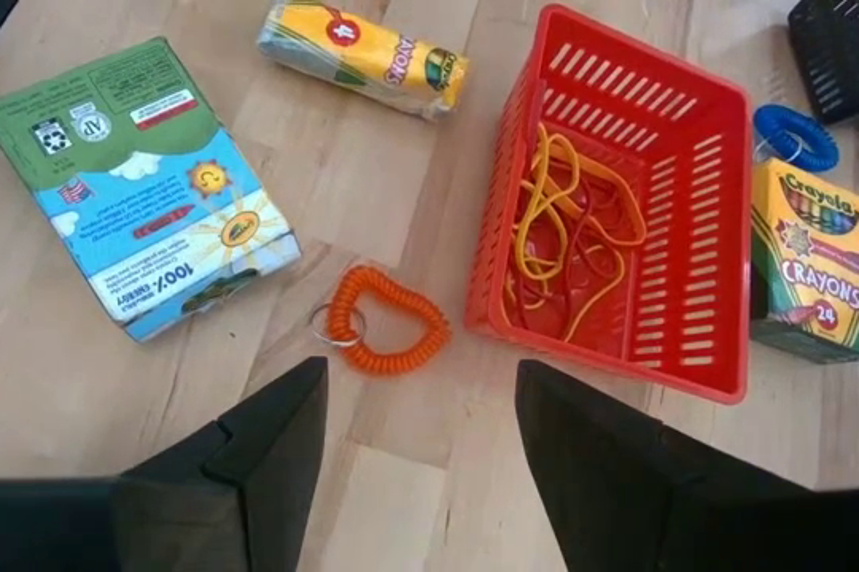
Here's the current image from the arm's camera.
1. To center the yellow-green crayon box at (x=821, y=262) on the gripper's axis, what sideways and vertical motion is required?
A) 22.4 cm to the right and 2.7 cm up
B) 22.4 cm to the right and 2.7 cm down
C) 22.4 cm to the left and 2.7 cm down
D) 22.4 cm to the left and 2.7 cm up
B
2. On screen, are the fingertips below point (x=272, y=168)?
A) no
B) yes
B
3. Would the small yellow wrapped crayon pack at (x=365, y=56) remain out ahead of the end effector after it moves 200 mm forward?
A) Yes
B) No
B
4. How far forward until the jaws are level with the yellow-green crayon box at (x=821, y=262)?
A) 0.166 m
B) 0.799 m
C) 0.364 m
A
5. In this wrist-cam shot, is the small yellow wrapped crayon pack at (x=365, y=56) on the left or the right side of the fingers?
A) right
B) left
B
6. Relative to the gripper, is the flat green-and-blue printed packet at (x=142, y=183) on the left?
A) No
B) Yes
B
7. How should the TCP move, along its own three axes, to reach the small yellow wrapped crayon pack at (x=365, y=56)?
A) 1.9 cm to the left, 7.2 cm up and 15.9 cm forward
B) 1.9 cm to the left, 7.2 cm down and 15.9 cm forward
A
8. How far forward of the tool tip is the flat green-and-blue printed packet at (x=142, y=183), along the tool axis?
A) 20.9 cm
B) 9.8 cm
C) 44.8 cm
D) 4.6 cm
B
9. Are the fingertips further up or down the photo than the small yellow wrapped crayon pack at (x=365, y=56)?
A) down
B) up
A
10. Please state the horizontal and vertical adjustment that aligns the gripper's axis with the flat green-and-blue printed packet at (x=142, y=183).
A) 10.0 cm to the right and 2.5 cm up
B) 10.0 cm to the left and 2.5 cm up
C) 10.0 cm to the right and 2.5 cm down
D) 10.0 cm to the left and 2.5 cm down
B
